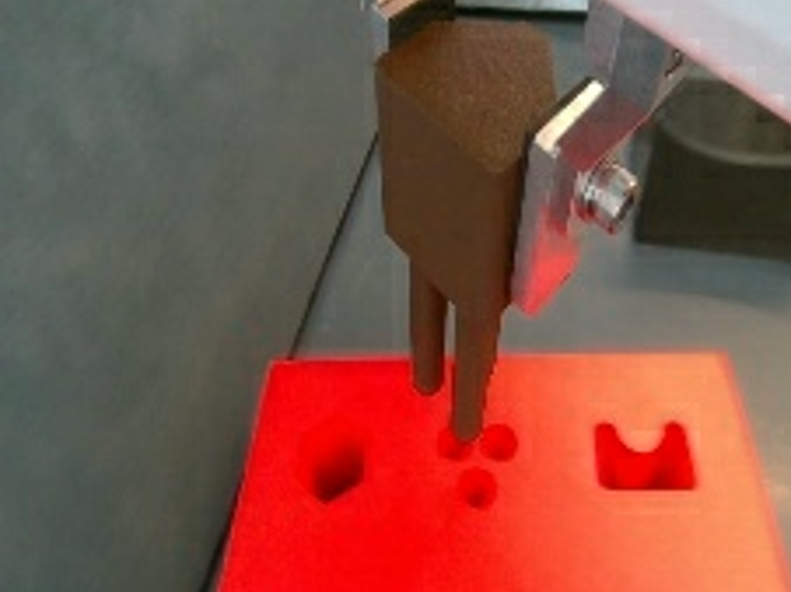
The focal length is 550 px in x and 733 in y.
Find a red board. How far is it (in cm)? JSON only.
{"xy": [607, 541], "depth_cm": 22.8}
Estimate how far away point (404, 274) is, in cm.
38.1
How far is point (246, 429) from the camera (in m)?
0.31
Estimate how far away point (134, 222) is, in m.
0.29
